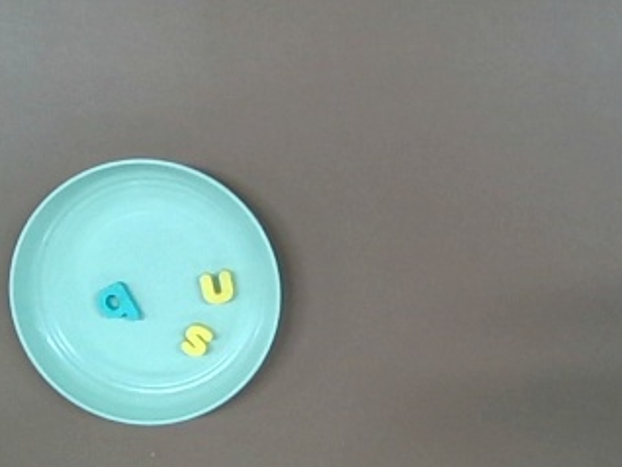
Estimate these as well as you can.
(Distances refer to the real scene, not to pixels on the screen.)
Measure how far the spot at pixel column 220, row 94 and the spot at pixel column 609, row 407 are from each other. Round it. approx 38 cm
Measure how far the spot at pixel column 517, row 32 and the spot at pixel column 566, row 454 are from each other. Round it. approx 33 cm
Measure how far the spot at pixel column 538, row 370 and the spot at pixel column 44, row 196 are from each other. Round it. approx 40 cm
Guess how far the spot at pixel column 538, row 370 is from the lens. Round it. Roughly 58 cm.
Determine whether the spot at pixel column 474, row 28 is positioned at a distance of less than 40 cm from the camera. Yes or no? no
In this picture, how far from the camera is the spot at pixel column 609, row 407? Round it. Its depth is about 59 cm.
